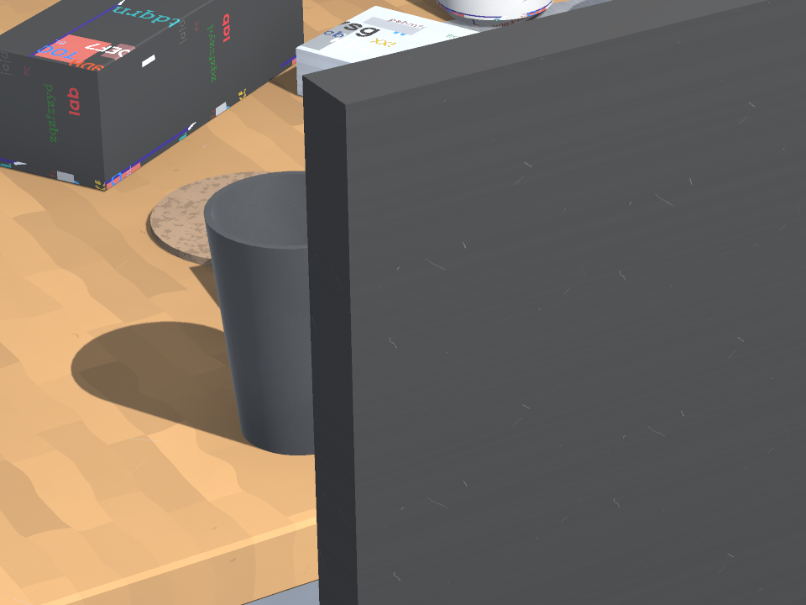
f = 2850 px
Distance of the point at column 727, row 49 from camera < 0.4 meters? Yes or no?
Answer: No.
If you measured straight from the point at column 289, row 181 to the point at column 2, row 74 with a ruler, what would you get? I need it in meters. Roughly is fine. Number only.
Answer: 0.3
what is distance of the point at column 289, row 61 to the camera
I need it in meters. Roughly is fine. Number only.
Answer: 1.5
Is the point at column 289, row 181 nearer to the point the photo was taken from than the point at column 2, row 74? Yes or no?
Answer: Yes.
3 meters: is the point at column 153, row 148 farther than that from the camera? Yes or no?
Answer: No.
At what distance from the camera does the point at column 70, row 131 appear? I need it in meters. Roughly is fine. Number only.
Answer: 1.4
